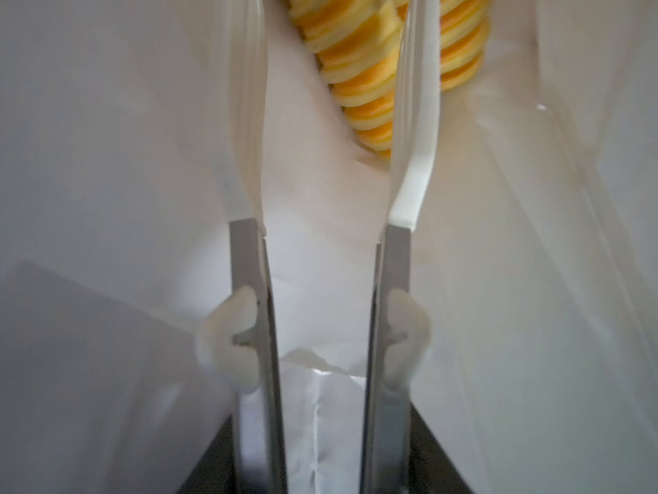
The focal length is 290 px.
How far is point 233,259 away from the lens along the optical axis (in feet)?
0.238

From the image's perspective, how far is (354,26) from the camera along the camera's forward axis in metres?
0.165

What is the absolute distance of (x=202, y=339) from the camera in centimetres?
6.2

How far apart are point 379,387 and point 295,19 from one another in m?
0.190

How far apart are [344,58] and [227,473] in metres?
0.192

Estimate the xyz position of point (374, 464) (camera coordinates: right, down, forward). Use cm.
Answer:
(1.0, 4.3, 6.4)

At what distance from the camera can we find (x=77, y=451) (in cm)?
17.5

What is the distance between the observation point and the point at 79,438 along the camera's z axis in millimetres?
174

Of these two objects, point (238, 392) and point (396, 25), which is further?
point (396, 25)

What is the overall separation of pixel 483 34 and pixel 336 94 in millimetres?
99

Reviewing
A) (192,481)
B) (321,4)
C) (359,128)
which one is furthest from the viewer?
(359,128)

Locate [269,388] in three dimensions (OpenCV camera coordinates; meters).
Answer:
(-0.013, 0.030, 0.066)

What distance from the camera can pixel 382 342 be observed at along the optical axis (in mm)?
69

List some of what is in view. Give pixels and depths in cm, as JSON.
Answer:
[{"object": "ridged fake bread loaf", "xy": [354, 73], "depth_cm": 18.3}]

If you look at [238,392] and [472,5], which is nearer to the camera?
[238,392]

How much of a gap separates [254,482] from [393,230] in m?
0.061

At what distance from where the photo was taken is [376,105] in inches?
7.70

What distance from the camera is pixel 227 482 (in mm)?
60
